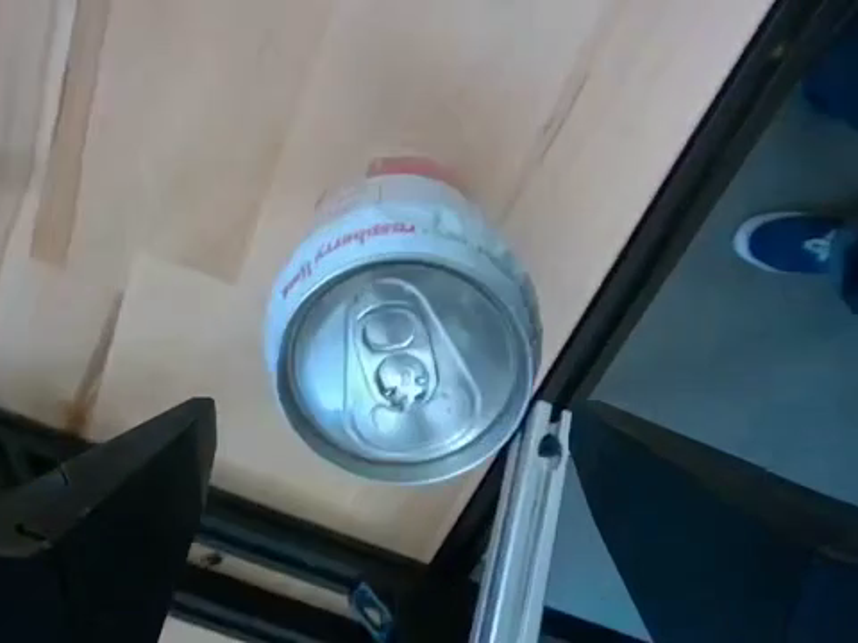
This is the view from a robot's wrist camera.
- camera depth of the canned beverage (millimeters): 119
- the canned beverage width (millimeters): 61
